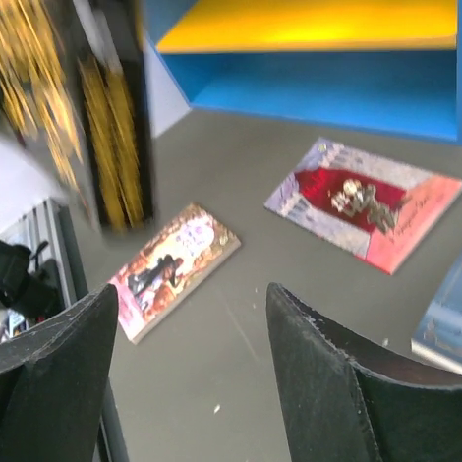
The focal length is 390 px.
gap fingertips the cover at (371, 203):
374mm
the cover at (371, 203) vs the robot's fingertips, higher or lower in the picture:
higher
